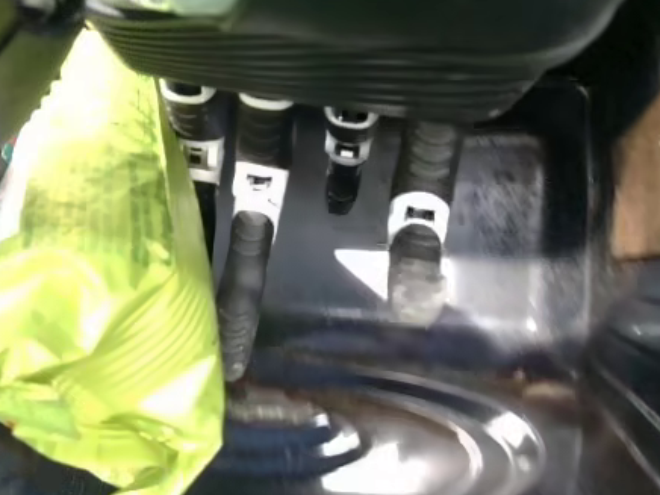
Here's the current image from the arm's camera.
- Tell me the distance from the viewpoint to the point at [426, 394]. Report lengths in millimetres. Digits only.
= 315
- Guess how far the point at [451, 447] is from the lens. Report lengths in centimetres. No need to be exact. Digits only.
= 23
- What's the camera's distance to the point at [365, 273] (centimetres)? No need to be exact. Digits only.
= 38
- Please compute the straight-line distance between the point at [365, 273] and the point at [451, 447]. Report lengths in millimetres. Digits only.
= 174
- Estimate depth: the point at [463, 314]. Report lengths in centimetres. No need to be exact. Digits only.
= 36
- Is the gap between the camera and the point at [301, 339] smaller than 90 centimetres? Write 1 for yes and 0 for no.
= 1
